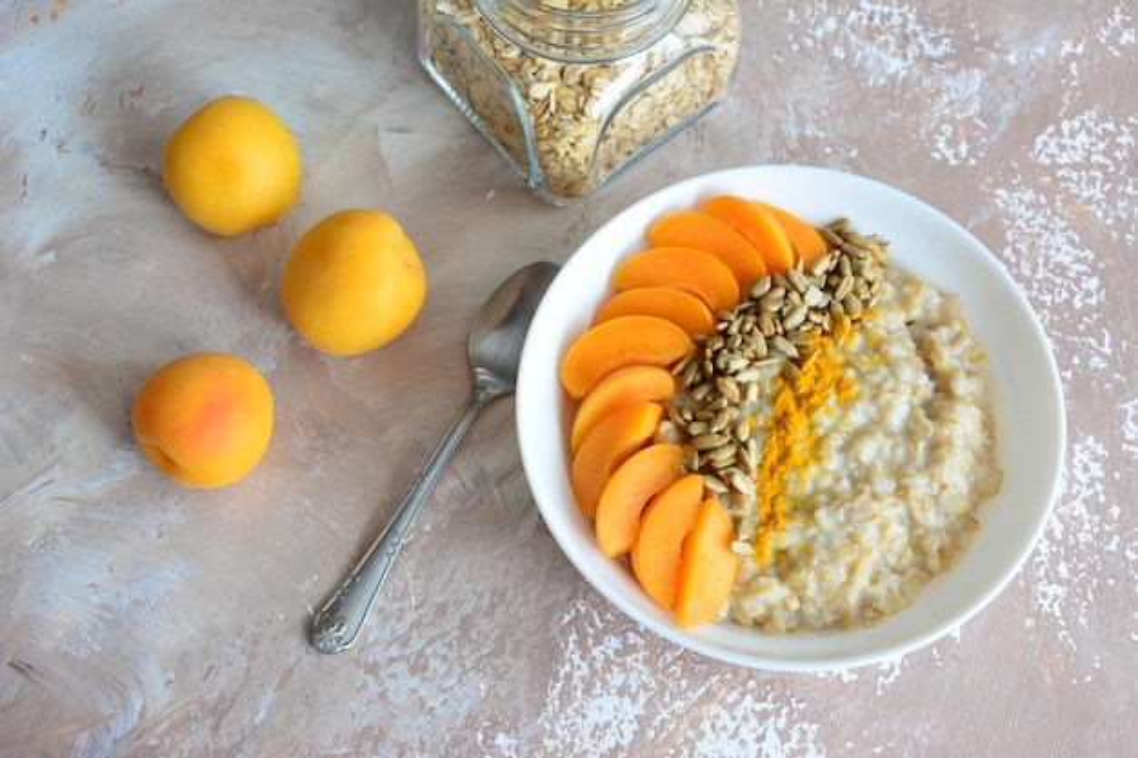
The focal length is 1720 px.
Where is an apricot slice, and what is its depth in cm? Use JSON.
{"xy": [666, 537], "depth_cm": 56.2}
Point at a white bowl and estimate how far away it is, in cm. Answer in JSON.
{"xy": [915, 253], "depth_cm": 60.8}
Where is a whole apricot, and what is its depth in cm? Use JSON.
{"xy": [353, 282], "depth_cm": 58.6}
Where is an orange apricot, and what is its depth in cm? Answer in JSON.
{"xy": [204, 418], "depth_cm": 57.7}
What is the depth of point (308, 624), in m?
0.600
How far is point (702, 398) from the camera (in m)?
0.574
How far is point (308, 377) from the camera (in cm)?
62.4
